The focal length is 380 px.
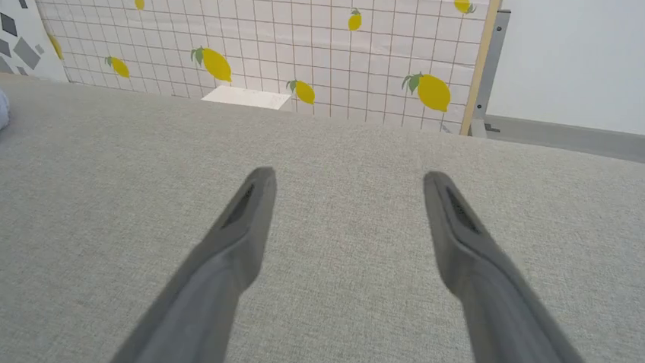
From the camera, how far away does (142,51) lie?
3.517 feet

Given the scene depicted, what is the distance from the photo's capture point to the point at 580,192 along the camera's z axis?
0.342m

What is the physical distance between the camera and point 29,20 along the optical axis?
1.119 meters

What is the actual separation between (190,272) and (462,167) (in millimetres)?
334

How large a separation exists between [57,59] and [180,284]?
144.8cm

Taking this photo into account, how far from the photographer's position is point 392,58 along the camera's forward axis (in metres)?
0.864

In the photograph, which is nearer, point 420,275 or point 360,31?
point 420,275

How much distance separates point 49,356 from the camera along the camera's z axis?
222 millimetres

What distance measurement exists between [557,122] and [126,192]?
1.079 metres

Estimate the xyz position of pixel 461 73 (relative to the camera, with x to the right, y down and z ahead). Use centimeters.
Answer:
(32.2, -25.0, 83.5)

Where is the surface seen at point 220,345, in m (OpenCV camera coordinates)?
(-0.019, 0.031, 0.075)

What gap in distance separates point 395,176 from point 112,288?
0.784ft

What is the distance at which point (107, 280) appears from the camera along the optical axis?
0.855 feet

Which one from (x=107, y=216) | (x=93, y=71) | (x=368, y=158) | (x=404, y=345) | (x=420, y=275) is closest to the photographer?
(x=404, y=345)

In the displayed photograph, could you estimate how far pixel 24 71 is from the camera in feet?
4.141

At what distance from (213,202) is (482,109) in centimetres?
91.7

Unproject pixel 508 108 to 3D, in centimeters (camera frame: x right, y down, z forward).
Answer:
(52.6, -20.5, 102.1)

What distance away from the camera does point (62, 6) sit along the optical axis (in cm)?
105.6

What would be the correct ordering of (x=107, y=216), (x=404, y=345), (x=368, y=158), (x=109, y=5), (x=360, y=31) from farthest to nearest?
(x=109, y=5) → (x=360, y=31) → (x=368, y=158) → (x=107, y=216) → (x=404, y=345)

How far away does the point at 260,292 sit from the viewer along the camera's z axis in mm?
252

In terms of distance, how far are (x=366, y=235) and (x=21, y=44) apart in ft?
4.759

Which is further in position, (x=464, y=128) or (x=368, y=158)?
(x=464, y=128)

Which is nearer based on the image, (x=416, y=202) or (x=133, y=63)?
(x=416, y=202)
